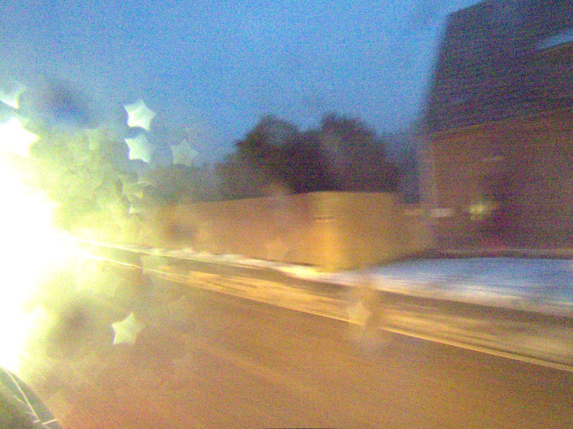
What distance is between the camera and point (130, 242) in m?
17.8

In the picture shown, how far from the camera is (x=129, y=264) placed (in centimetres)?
1175

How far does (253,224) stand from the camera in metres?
10.4

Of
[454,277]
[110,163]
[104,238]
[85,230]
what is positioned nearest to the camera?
[454,277]

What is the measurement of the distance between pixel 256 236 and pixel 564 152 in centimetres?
890

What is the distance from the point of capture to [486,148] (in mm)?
10790

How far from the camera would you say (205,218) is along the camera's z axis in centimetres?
1241

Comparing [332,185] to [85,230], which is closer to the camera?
[332,185]

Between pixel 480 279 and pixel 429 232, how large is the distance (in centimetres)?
478

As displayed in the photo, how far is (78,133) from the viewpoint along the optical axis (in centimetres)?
5181

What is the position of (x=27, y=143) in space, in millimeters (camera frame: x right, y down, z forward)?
(-36393, -9793, 52270)

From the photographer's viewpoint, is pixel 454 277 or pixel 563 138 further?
pixel 563 138

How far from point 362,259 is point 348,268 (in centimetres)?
63

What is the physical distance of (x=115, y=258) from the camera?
44.7 ft

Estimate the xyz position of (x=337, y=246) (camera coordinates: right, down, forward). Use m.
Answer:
(1.28, 0.78, 8.88)

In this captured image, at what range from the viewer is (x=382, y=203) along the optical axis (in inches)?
406

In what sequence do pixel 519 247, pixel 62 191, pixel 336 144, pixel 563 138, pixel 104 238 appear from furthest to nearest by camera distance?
pixel 62 191
pixel 104 238
pixel 336 144
pixel 519 247
pixel 563 138

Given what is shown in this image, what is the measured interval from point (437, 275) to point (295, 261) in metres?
3.42

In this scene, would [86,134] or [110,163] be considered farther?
[110,163]

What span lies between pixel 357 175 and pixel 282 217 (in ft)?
35.8

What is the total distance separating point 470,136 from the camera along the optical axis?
11011 millimetres

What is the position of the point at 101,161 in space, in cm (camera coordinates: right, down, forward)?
(-2767, -773, 5511)

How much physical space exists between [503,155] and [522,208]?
1648 mm
